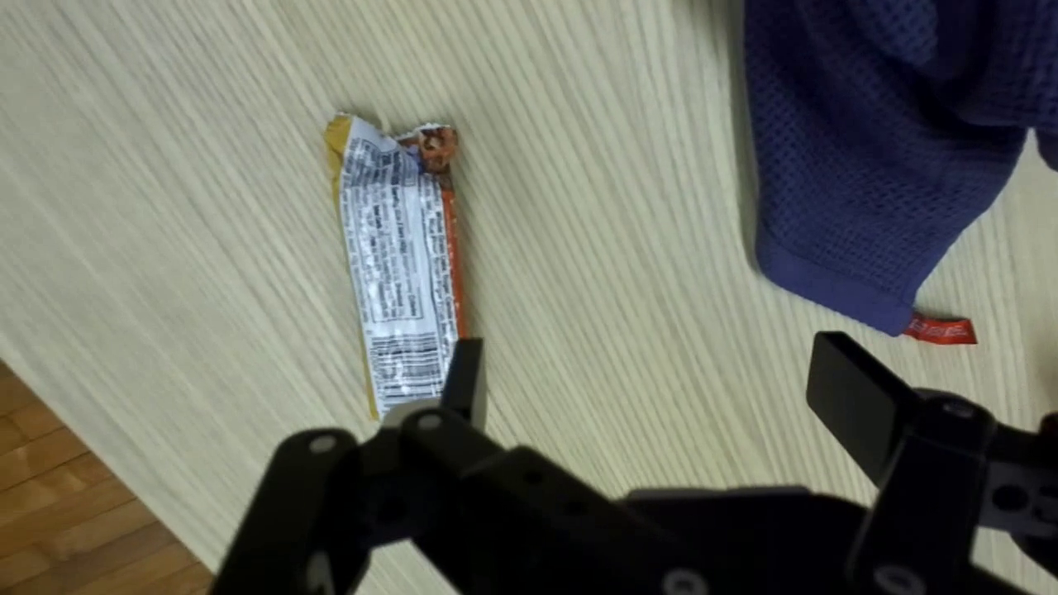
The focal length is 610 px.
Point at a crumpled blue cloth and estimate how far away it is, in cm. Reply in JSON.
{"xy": [868, 166], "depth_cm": 24.6}
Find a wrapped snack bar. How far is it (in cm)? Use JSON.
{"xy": [397, 264], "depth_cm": 23.2}
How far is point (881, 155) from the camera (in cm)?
23.5
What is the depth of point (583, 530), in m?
0.080
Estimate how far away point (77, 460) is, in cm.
102.0
